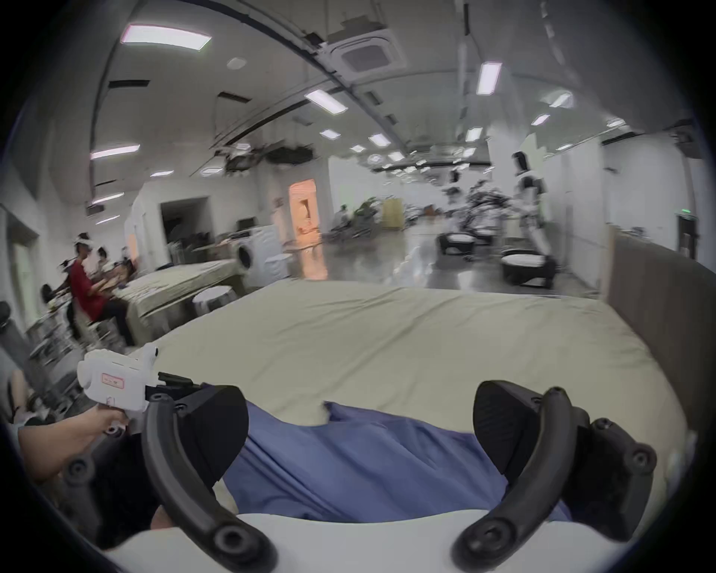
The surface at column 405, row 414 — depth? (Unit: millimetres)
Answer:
That's 366 mm.
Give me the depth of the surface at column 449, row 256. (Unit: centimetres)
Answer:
Estimated at 368.1 cm.
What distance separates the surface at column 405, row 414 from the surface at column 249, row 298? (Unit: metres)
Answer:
Close to 1.063 m.
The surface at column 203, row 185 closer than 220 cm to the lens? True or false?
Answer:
false
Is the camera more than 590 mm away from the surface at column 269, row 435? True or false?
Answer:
false
